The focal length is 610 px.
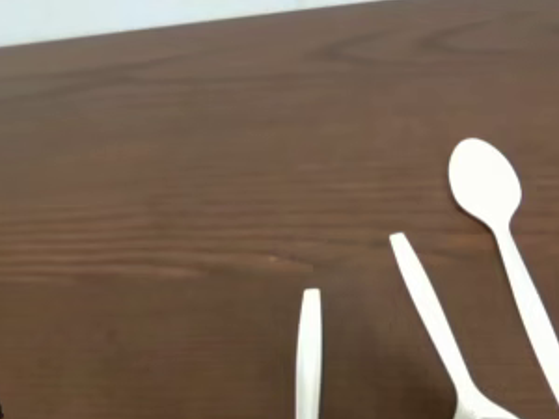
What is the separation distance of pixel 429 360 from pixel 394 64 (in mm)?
277

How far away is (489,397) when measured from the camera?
0.848 feet

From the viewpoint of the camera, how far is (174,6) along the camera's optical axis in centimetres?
57.7

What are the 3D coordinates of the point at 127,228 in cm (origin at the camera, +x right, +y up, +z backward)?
(-9.5, -1.1, -37.7)

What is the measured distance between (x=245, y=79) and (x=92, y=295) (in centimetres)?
23.7

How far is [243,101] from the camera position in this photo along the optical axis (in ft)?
1.544

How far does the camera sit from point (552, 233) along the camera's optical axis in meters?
0.322

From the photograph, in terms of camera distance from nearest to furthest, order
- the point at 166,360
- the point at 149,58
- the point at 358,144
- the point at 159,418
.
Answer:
the point at 159,418, the point at 166,360, the point at 358,144, the point at 149,58

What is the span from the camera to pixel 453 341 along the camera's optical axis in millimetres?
281

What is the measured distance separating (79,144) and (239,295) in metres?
0.214

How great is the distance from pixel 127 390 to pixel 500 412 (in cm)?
16.6

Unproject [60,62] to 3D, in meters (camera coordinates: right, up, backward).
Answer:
(-0.214, 0.143, -0.580)

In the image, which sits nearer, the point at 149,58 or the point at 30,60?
the point at 149,58

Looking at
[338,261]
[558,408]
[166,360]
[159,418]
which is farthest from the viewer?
[338,261]

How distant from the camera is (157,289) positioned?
335 mm

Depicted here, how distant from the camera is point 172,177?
16.13 inches

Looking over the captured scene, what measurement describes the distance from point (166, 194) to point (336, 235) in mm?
120

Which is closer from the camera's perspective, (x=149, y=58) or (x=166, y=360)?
(x=166, y=360)

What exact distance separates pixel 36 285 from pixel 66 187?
0.093 m

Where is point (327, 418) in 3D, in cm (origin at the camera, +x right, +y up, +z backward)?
(2.0, -8.9, -26.3)

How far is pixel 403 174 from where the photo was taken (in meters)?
0.377

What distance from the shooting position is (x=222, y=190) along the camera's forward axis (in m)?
0.391

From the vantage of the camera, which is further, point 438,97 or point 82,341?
point 438,97
